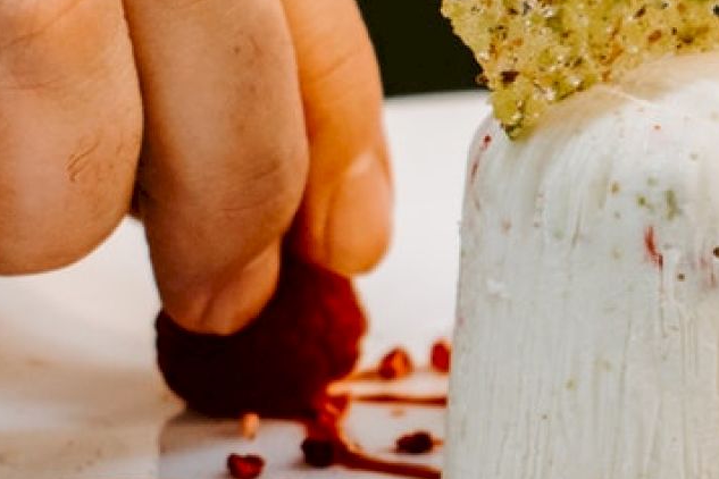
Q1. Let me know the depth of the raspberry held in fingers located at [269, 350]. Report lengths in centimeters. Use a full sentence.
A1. From where the picture was taken, the raspberry held in fingers located at [269, 350] is about 41.7 centimeters away.

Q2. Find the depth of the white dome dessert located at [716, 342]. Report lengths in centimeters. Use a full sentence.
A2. The z-distance from the camera to the white dome dessert located at [716, 342] is 37.8 centimeters.

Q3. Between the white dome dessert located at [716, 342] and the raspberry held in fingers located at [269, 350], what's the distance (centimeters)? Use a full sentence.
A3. From the white dome dessert located at [716, 342] to the raspberry held in fingers located at [269, 350] it is 6.1 centimeters.

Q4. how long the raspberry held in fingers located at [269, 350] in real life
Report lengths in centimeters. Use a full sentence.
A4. The length of the raspberry held in fingers located at [269, 350] is about 2.2 centimeters.

